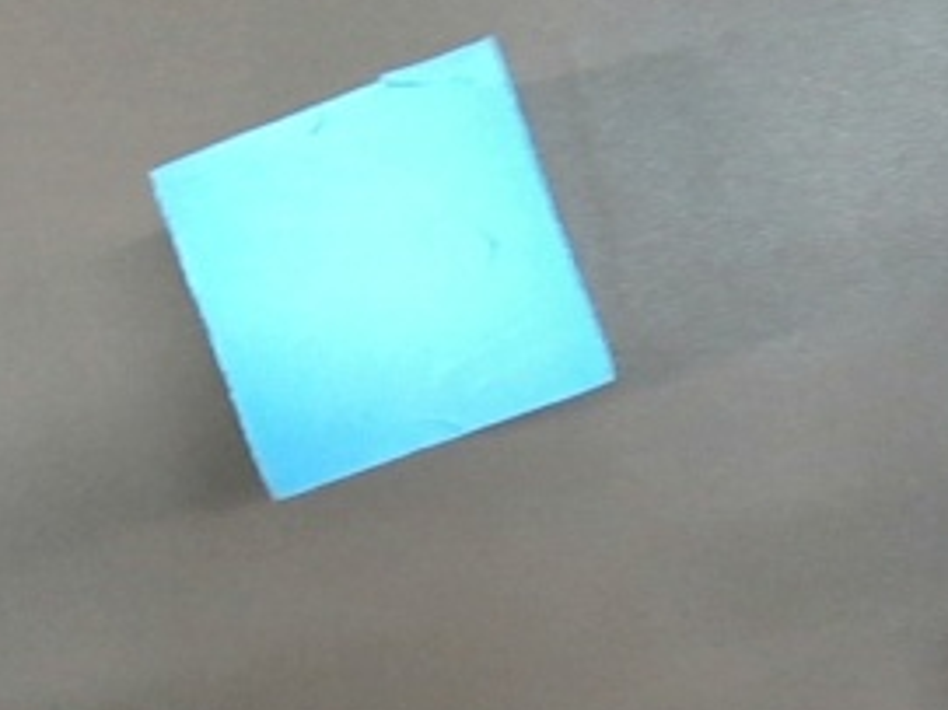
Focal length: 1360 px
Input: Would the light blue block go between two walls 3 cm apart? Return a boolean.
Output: False
